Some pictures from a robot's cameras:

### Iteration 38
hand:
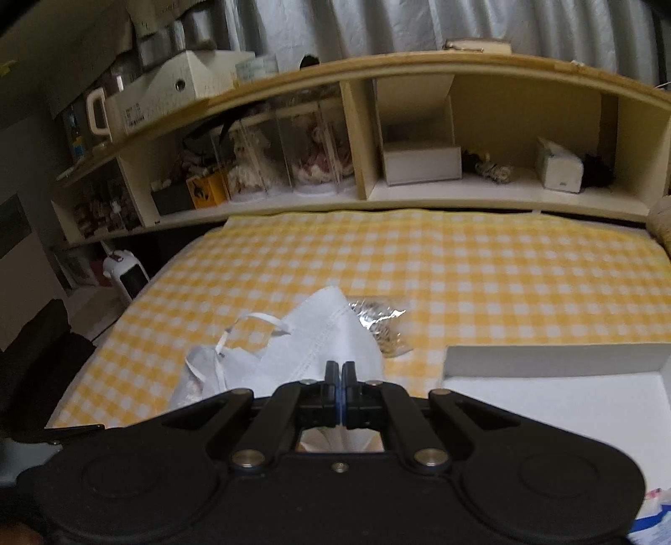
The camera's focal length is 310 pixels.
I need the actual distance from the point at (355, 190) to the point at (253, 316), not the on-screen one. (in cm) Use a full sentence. From the point at (355, 190) to the point at (253, 316) it is 37.3 cm.
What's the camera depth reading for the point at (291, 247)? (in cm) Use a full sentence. The camera sees the point at (291, 247) at a depth of 56.1 cm.

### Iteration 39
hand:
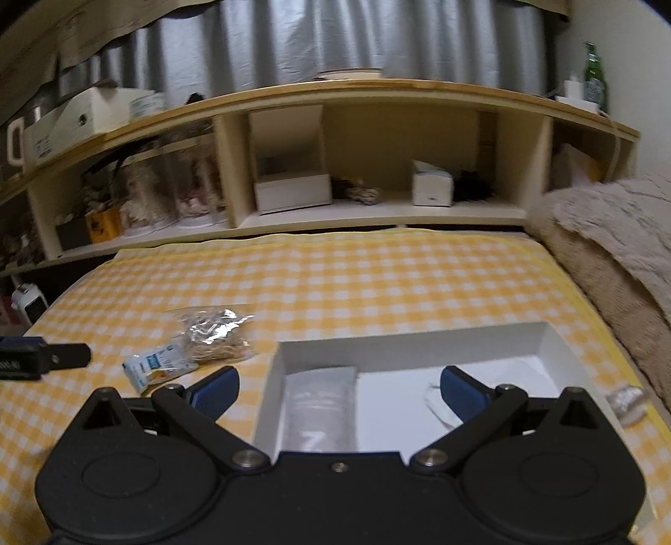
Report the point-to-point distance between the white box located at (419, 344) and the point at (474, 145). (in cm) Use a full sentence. Between the white box located at (419, 344) and the point at (474, 145), the distance is 70.4 cm.
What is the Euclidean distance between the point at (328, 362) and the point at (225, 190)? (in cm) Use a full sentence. The straight-line distance between the point at (328, 362) and the point at (225, 190) is 44.3 cm.
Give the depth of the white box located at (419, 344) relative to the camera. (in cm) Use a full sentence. The white box located at (419, 344) is at a depth of 32.4 cm.
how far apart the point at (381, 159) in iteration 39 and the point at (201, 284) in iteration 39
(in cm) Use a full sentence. The point at (381, 159) in iteration 39 and the point at (201, 284) in iteration 39 are 56.5 cm apart.
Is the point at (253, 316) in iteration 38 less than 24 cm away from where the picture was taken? no
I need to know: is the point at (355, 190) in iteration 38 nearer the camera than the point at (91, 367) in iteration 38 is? no
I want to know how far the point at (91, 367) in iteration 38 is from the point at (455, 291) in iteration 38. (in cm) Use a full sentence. The distance separating the point at (91, 367) in iteration 38 and the point at (455, 291) in iteration 38 is roughly 59.2 cm.
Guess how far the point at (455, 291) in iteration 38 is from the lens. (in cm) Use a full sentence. Measured from the camera, the point at (455, 291) in iteration 38 is 41.3 cm away.
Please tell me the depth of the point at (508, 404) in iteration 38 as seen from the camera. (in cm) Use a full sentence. The point at (508, 404) in iteration 38 lies at roughly 27.7 cm from the camera.
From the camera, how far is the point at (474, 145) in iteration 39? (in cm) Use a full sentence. Judging by eye, the point at (474, 145) in iteration 39 is 76.1 cm from the camera.
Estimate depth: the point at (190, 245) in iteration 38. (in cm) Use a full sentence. The picture puts the point at (190, 245) in iteration 38 at a depth of 66.8 cm.
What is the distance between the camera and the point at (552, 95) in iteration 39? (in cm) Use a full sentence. From the lens, the point at (552, 95) in iteration 39 is about 70.4 cm away.
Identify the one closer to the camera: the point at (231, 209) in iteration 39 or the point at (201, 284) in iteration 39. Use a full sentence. Checking the point at (231, 209) in iteration 39 against the point at (201, 284) in iteration 39, the one with less depth is the point at (201, 284) in iteration 39.
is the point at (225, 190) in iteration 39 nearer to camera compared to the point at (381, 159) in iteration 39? yes
